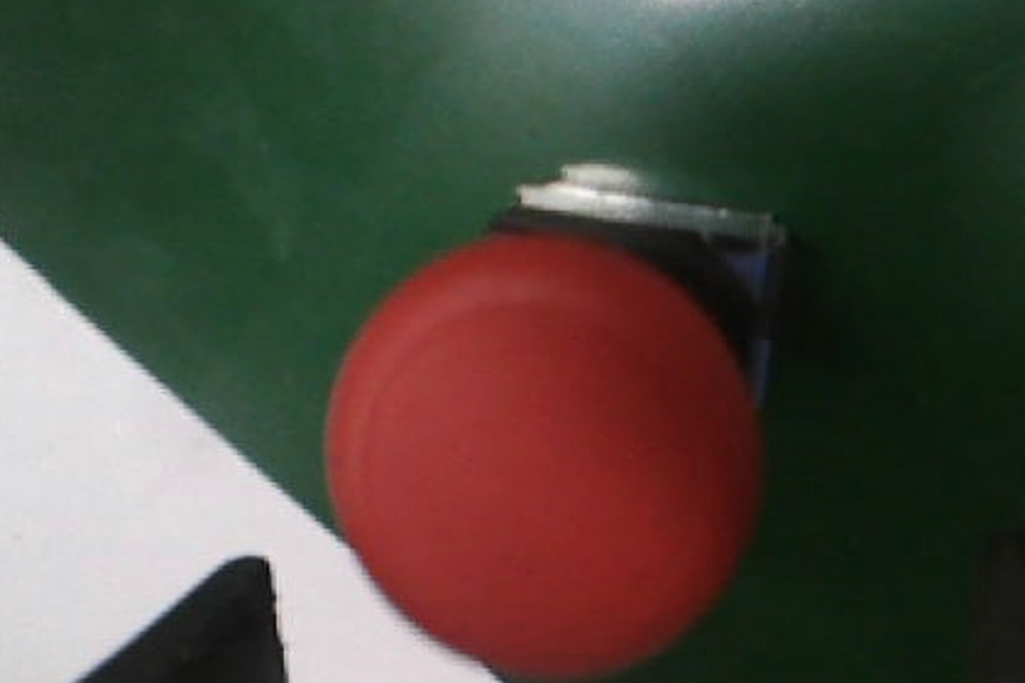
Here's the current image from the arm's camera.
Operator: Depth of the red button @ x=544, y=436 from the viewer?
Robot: 10 cm
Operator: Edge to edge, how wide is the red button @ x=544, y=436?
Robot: 4 cm
